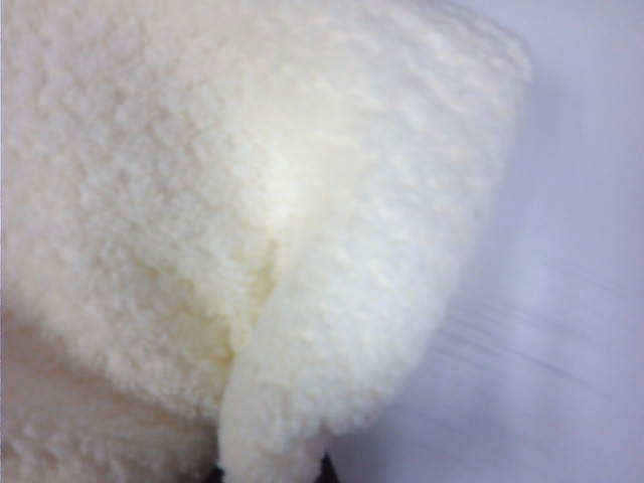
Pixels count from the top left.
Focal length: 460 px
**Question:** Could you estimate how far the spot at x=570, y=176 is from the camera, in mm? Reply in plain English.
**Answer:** Somewhere near 180mm.

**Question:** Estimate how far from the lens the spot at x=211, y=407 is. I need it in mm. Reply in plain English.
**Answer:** The camera is 113mm from the spot at x=211, y=407.

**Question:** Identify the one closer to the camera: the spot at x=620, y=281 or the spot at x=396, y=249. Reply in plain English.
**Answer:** That's the spot at x=396, y=249.

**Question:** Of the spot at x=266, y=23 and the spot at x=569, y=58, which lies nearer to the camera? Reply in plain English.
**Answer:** The spot at x=266, y=23, I think.

